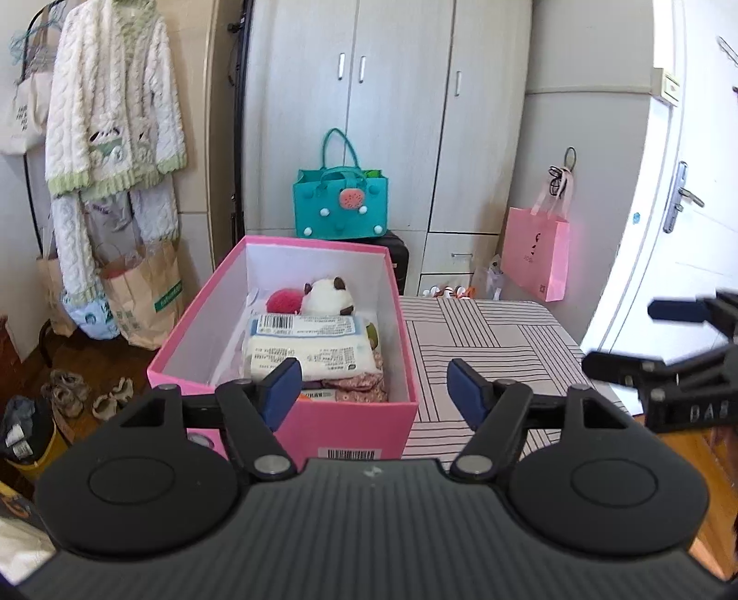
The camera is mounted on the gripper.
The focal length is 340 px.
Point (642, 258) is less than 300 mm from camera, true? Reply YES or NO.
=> NO
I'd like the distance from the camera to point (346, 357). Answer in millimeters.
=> 342 mm
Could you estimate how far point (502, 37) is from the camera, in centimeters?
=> 101.2 cm
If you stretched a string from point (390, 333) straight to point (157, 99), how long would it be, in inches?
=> 43.5 in
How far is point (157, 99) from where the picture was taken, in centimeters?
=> 85.9 cm
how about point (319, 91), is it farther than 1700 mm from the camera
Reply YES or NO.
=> NO
